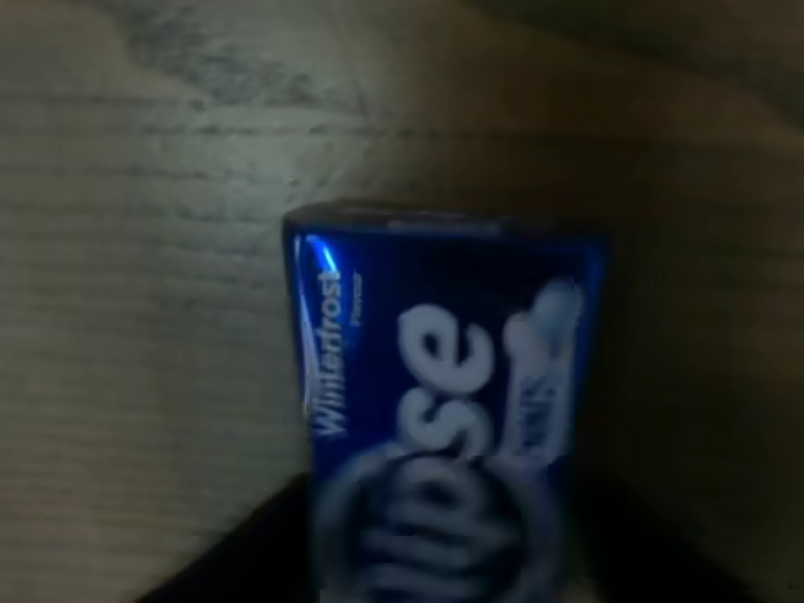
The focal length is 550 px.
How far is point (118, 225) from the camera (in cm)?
8.1
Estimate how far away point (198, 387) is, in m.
0.088
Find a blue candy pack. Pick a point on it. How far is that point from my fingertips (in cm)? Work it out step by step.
Where the fingertips would meet: at (466, 475), depth ≈ 9.9 cm
Blue candy pack: at (446, 295), depth ≈ 6.1 cm
Ahead = object depth - fingertip depth = 6.1 - 9.9 = -3.8 cm
Right of the fingertips ≈ -0.2 cm
Down from the fingertips ≈ -3.2 cm
Straight-line distance = √(ahead² + right² + down²) = √((-3.8)² + (-0.2)² + (-3.2)²) = 5.0 cm
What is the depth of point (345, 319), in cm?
6.2
